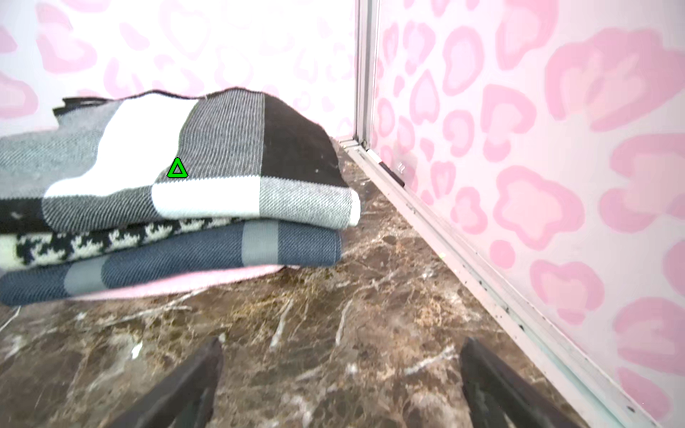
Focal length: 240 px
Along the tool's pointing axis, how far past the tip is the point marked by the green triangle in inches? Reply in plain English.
Moving straight along its axis, the tool tip reaches the level of the point marked by the green triangle after 5.1 inches.
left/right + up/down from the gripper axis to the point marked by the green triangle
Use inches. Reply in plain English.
The horizontal and vertical correction to target the point marked by the green triangle is 5.3 inches to the left and 1.3 inches up.
